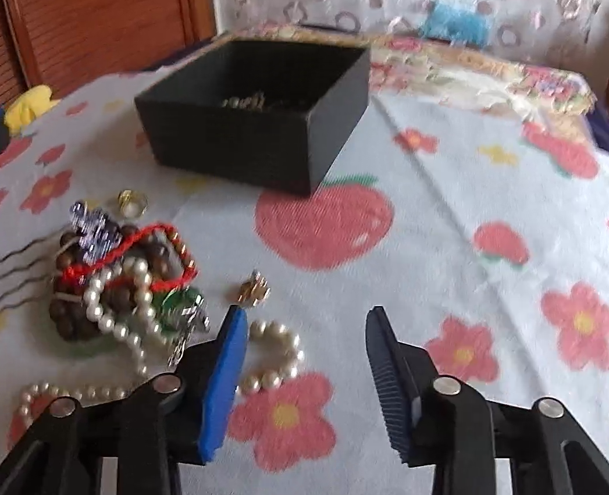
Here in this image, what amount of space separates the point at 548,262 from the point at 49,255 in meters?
0.307

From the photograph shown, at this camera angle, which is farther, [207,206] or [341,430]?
[207,206]

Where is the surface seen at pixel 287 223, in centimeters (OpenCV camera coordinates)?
(-0.9, -1.3, 20.1)

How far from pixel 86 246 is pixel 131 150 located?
131 millimetres

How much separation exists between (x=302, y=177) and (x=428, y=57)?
3.806 feet

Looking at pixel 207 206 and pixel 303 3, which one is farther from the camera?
pixel 303 3

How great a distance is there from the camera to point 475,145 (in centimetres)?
24.4

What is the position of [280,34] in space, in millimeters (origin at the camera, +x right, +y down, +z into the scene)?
(-95, -833, 1225)

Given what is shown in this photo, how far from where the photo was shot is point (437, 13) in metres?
1.548

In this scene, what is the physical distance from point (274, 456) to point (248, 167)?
158mm

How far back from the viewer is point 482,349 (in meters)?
0.143

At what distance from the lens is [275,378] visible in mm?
138

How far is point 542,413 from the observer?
0.204ft

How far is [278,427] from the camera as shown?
0.420 feet

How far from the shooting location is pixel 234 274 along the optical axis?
0.179m

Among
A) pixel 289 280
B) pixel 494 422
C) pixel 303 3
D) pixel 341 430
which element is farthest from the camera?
pixel 303 3

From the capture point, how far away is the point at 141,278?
0.481 feet
